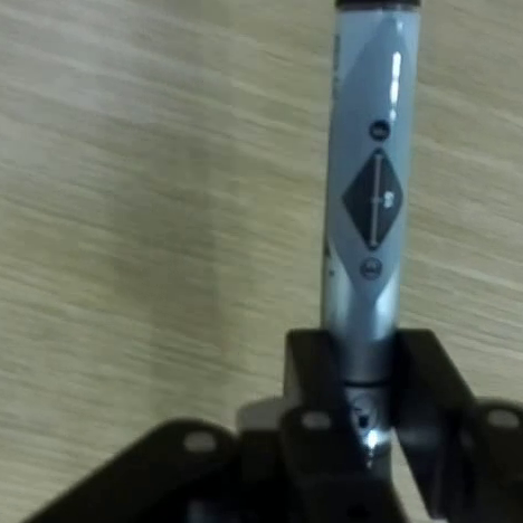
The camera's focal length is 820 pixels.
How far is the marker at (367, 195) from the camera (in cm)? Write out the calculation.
Real size: about 1.5 cm
Endpoints: (326, 193), (406, 198)
Apparent size = sqrt((406 - 326)^2 + (198 - 193)^2) = 80 px
Depth = focal length * real size / apparent size = 820 * 1.5 / 80 = 15.4 cm
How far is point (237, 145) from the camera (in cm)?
19.3
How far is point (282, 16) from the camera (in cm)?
18.9
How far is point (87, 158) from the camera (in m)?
0.191
